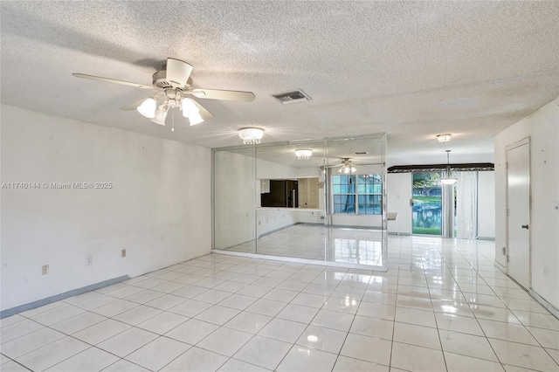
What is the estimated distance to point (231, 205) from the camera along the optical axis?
5996mm

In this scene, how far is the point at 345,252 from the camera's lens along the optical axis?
5.28 metres

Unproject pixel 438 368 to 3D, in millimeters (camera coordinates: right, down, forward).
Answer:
(1191, 1368, 1988)

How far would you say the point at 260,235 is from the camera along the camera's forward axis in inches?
243

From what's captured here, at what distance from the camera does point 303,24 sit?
4.95ft

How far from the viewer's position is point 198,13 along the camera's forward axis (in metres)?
1.41

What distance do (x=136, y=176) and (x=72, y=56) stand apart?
2662 mm

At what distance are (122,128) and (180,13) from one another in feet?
10.3

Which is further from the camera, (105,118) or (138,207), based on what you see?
(138,207)

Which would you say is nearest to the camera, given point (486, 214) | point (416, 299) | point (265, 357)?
point (265, 357)

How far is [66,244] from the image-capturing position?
11.1 feet

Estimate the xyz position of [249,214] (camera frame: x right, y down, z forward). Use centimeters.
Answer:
(-66, 62, 584)

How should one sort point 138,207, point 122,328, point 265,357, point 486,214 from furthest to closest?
point 486,214
point 138,207
point 122,328
point 265,357

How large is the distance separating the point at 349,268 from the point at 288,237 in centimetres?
201

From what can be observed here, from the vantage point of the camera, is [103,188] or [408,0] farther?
[103,188]

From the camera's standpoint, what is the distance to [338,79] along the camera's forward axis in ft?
7.35

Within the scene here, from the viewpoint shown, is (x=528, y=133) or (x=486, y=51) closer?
(x=486, y=51)

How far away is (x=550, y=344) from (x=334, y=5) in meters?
3.21

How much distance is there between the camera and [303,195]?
214 inches

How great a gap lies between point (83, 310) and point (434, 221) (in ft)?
28.6

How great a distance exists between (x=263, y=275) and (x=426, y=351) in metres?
2.54

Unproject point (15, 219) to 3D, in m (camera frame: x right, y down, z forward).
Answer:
(-2.93, 0.37, 2.95)

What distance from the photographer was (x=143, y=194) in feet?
14.3
